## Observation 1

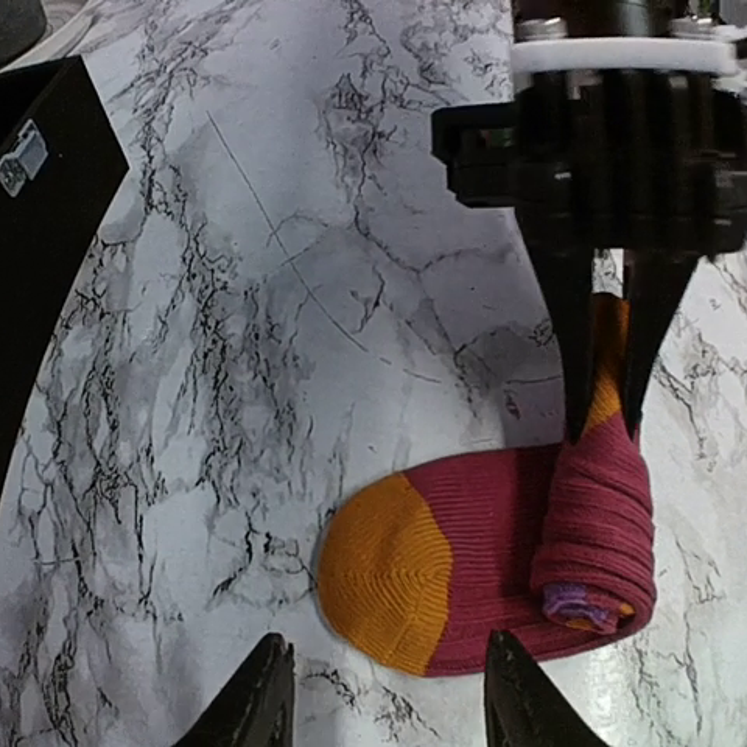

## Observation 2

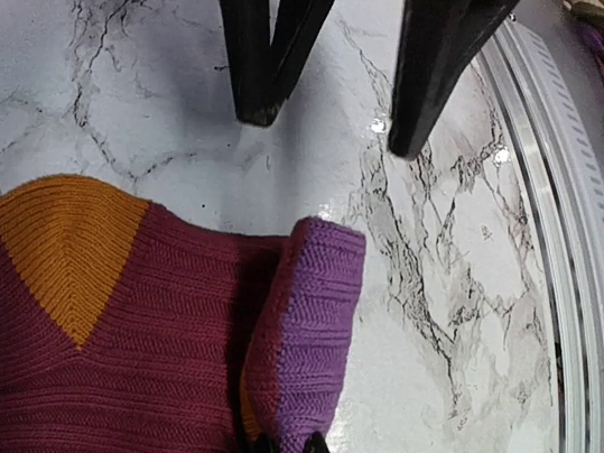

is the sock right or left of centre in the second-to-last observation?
right
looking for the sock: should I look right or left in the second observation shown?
left
